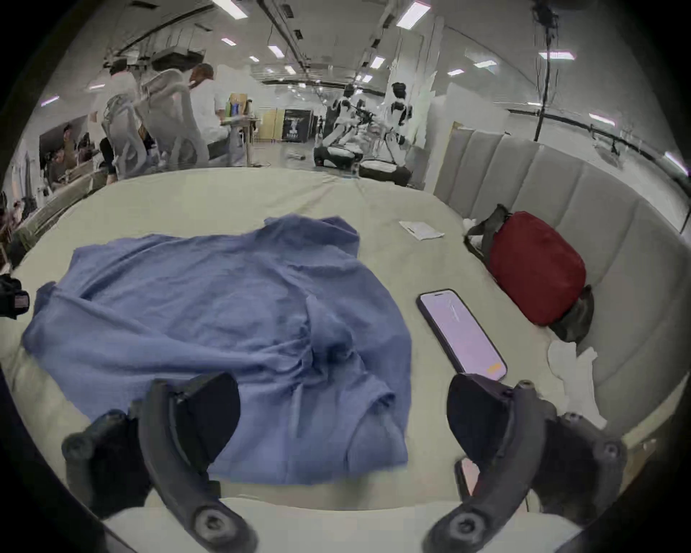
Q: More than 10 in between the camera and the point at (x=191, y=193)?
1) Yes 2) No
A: 1
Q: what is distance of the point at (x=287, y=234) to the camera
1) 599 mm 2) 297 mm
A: 2
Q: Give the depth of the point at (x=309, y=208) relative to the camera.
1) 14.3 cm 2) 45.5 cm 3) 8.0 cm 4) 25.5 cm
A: 2
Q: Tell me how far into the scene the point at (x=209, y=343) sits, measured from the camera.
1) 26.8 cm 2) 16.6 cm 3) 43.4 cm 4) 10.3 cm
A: 2
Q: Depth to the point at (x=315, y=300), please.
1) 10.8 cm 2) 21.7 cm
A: 2
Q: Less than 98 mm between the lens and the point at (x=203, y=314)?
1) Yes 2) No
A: 2
